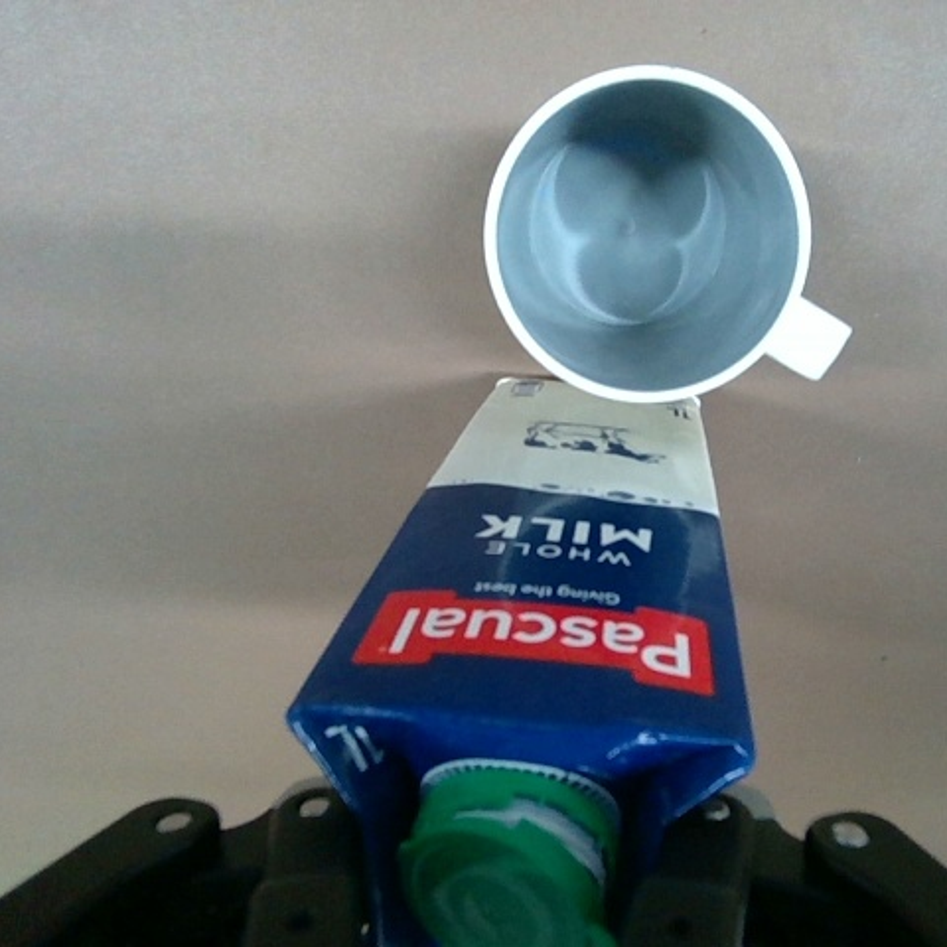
- With scissors working up from the picture's bottom, which of the cup or the milk do they reach first?
- The milk.
- If the items were numbered upward starting from the bottom of the picture, which of the milk or the cup gets the smaller number?
- The milk.
- Which wording, closer to or farther from, turns 'the cup is ___ the lens than the milk' into an incorrect statement?
- Closer to.
- Does the cup appear somewhere other than left of the photo's centre?
- Yes.
- If the photo were mistakenly rotated 180 degrees and then flipped left-to-right, which side of centre would the cup be on, left or right?
- Right.
